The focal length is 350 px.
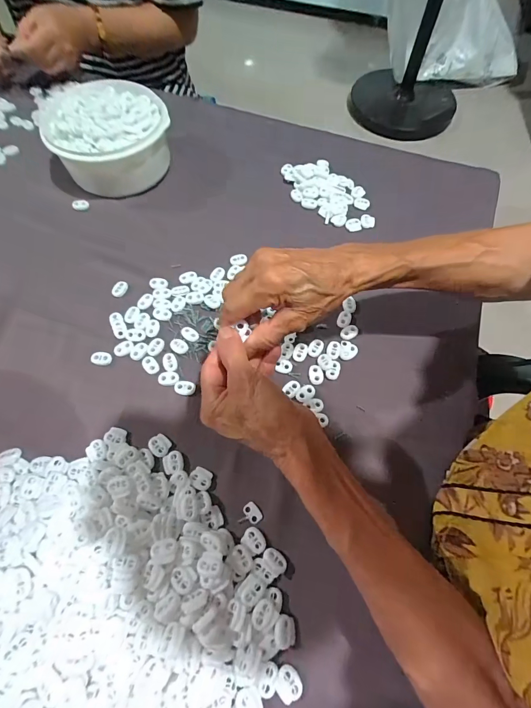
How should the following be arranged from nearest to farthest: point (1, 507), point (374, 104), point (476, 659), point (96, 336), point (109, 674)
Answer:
point (476, 659)
point (109, 674)
point (1, 507)
point (96, 336)
point (374, 104)

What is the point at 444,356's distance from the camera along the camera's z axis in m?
0.40

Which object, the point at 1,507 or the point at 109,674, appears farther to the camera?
the point at 1,507

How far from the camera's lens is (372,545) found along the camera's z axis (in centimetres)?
23.0

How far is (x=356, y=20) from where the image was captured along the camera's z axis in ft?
5.32

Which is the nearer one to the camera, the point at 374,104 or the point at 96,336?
the point at 96,336

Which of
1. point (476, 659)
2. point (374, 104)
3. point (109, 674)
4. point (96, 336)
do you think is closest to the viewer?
point (476, 659)

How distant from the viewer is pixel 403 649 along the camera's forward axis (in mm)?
215

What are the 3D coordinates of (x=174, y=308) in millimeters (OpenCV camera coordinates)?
(-109, -54, 417)

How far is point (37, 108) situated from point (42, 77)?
0.273 feet

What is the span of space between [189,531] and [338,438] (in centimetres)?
16.5

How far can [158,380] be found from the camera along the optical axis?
379mm

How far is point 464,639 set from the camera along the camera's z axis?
21.3cm

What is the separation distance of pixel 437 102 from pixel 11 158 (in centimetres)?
159.4

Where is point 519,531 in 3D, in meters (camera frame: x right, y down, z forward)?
(0.190, 0.132, 0.261)

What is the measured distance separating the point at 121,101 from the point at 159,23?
0.27 meters

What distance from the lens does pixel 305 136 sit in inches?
22.62

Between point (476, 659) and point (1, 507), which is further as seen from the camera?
point (1, 507)

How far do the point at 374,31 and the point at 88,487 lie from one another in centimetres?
231.9

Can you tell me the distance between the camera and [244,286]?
272mm

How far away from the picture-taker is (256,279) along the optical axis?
0.27 metres

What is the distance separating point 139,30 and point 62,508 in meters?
0.78

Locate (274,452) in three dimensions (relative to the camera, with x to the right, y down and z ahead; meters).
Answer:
(0.007, 0.068, 0.241)
